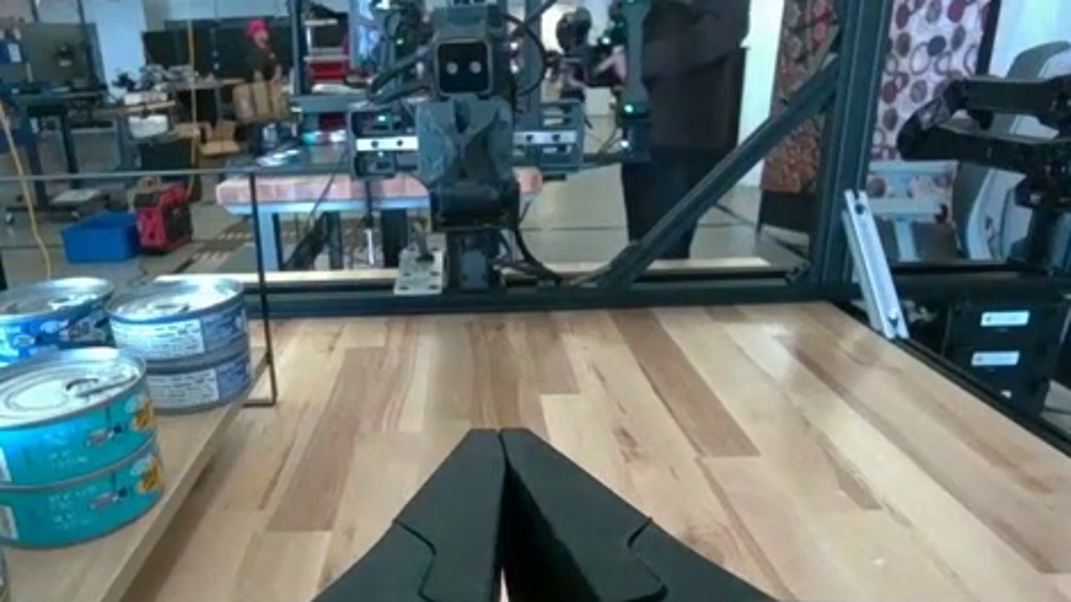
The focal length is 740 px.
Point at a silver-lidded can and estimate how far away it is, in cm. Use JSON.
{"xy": [176, 320], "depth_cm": 44.6}
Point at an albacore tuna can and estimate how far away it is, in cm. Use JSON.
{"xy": [39, 318], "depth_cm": 45.9}
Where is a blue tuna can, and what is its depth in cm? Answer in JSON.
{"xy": [60, 514], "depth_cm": 32.8}
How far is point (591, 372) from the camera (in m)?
0.606
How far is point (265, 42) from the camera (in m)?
3.923
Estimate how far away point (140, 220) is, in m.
4.710
